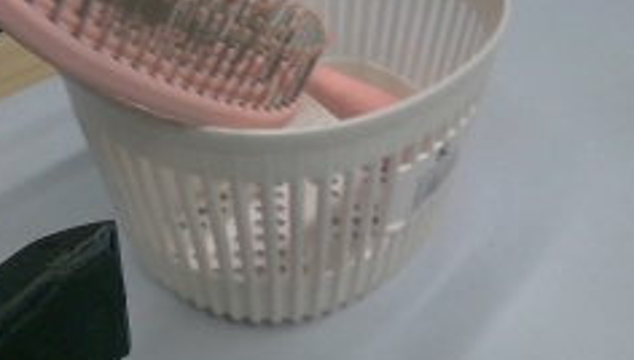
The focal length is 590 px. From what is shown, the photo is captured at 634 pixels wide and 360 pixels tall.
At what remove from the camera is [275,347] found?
222 millimetres

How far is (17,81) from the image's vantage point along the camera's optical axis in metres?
0.366

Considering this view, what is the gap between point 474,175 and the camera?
11.54 inches

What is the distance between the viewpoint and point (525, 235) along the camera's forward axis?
0.265 m

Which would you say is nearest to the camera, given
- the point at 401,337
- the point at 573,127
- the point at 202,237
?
the point at 202,237

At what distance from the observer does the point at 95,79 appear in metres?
0.132

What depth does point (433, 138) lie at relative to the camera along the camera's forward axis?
187 mm

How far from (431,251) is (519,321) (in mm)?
48

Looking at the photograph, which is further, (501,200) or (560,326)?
(501,200)

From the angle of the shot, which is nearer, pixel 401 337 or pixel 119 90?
pixel 119 90

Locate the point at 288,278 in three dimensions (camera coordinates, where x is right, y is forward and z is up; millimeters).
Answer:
(-10, 205, -35)

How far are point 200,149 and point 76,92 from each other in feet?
0.144

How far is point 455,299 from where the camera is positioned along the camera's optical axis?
23.8cm

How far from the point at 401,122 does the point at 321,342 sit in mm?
101

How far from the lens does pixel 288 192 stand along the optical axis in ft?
0.560

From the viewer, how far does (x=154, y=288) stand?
24.0 centimetres

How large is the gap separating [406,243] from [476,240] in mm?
53

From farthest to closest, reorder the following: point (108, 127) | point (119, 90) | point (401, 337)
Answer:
point (401, 337)
point (108, 127)
point (119, 90)

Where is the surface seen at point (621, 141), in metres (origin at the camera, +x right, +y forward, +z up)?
(0.171, 0.315, 0.022)

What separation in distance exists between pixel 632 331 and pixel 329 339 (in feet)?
0.409

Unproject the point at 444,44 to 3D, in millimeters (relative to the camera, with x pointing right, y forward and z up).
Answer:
(57, 259, 60)

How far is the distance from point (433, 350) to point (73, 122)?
0.216 meters

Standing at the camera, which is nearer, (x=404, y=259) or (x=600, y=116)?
(x=404, y=259)
